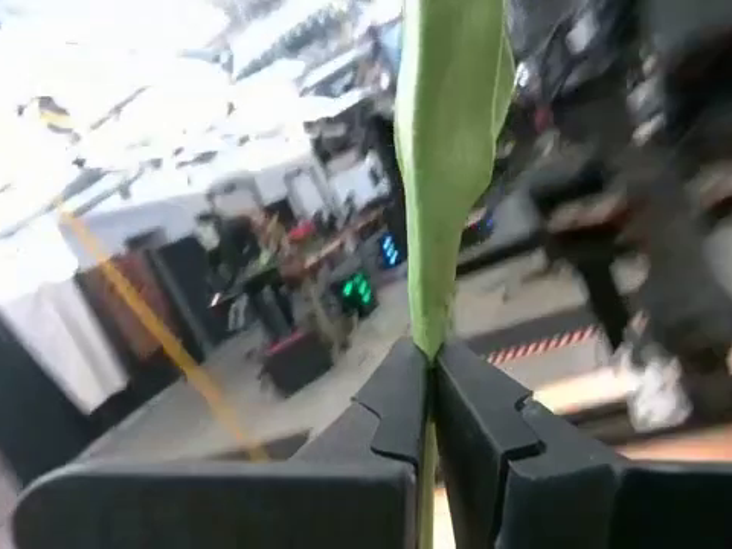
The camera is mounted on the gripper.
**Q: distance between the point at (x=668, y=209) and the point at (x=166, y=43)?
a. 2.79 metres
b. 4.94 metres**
b

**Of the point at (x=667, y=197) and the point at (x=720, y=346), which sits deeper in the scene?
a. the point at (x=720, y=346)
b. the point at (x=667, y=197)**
a

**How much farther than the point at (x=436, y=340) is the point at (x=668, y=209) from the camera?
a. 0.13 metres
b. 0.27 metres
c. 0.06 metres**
a

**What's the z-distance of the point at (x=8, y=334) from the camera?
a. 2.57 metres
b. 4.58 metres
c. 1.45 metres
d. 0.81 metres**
b

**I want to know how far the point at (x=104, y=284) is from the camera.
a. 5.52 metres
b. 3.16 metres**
a

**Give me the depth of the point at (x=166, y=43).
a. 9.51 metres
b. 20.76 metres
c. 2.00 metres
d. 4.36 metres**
d

